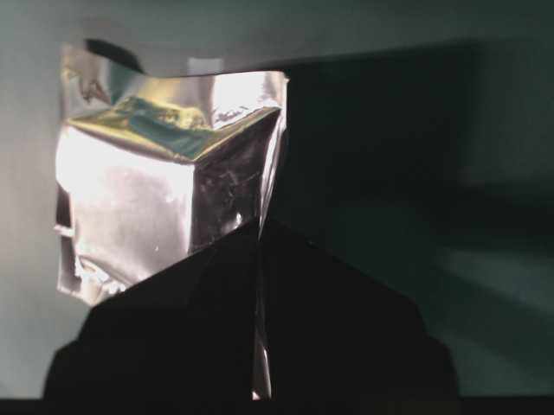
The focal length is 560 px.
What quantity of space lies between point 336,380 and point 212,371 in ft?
0.07

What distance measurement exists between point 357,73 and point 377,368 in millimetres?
92

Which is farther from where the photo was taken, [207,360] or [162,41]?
[162,41]

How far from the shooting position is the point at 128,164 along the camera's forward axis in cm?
19.7

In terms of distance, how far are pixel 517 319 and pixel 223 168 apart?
92 mm

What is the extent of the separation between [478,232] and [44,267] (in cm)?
26.8

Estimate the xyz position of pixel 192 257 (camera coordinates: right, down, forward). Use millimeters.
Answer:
(-17, 9, 118)

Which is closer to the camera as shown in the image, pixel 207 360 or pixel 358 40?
pixel 207 360

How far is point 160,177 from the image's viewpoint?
0.18 m

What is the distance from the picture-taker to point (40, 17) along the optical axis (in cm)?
27.6

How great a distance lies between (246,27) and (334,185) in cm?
5.8

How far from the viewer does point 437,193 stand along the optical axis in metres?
0.14

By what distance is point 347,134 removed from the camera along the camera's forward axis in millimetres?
155

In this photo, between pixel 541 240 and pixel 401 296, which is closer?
pixel 401 296

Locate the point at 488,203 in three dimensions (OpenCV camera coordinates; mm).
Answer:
(49, -3, 129)

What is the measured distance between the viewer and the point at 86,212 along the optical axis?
22.4 cm

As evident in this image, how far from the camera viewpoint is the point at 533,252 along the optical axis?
0.12 meters

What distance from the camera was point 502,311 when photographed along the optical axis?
5.20 inches

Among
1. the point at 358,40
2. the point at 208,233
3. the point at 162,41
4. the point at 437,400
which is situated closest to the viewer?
the point at 437,400

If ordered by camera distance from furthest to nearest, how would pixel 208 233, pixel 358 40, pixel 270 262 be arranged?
pixel 208 233, pixel 358 40, pixel 270 262

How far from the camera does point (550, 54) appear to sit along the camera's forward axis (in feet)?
0.37

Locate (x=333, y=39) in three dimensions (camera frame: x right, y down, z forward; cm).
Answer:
(1.6, -4.8, 15.2)

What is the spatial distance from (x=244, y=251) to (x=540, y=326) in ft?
0.23
